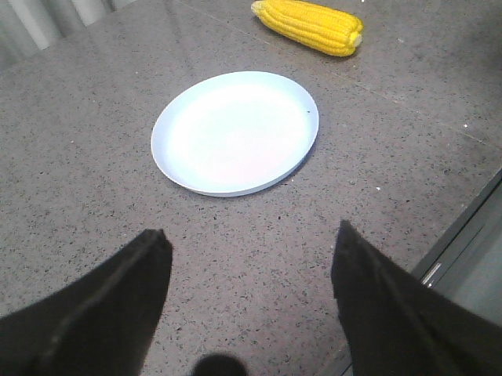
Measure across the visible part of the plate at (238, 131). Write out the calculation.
True size ≈ 17.9 cm
Opposite edges: (152, 133), (316, 133)
Apparent size = 316 - 152 = 164 px
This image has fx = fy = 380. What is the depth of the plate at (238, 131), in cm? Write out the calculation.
Depth = focal length × true size / apparent size = 380 × 17.9 / 164 = 41.5 cm
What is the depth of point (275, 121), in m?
0.429
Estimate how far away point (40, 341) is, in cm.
6.3
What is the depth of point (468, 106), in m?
0.403
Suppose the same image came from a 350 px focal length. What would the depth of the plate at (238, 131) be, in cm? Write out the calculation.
Depth = focal length × true size / apparent size = 350 × 17.9 / 164 = 38.2 cm
